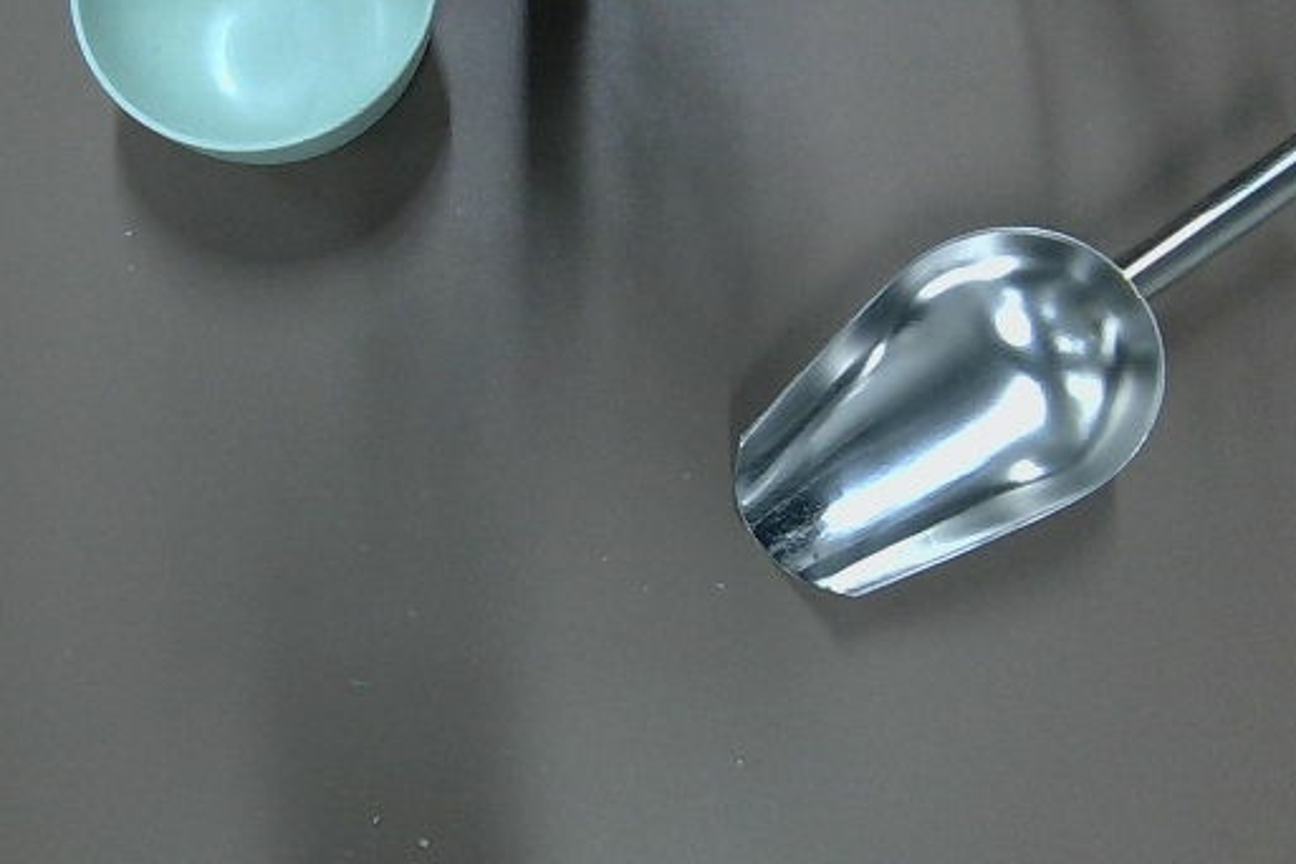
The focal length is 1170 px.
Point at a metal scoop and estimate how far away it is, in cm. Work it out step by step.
Location: (991, 390)
Edges: (986, 230), (1101, 483)
Size in the image = √((1101 - 986)² + (483 - 230)²) = 278 px
Real size ≈ 9.4 cm
Distance from the camera = focal length × real size / size in the image = 1170 × 9.4 / 278 = 39.6 cm
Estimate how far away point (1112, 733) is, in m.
0.411
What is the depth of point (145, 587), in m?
0.445
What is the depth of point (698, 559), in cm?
43.1
